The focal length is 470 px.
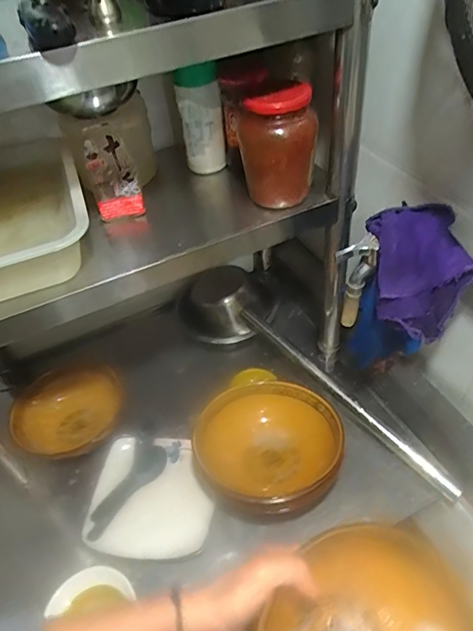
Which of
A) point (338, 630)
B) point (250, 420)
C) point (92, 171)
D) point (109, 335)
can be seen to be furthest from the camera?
point (109, 335)

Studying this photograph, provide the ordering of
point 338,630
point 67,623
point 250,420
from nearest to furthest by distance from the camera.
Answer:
1. point 67,623
2. point 338,630
3. point 250,420

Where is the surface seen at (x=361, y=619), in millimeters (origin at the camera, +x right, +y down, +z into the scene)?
(122, 297, 459)

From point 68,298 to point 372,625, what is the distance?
1.514 feet

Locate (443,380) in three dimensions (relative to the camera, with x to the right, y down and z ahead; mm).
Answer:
(296, 93, 671)

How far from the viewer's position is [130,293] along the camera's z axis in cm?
56.9

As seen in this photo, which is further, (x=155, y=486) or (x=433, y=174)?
(x=155, y=486)

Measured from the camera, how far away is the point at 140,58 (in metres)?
0.438

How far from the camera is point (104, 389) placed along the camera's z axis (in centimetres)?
83.3

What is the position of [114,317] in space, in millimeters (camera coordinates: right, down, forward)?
(-245, 3, 945)

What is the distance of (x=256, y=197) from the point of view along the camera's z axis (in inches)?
24.44

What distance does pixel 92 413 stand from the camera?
0.810 meters

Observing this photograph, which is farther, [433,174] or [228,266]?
[228,266]

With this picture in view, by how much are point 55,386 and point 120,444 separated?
17.1 cm

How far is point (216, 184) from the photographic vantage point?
698mm

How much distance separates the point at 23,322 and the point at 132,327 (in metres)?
0.417

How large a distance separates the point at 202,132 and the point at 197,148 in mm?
24

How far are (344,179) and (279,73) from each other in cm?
17.4

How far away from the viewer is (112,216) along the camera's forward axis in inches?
24.56

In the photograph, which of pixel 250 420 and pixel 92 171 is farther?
pixel 250 420

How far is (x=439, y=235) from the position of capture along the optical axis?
528 mm

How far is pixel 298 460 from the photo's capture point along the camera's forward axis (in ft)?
2.246

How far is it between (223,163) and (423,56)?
0.304 metres
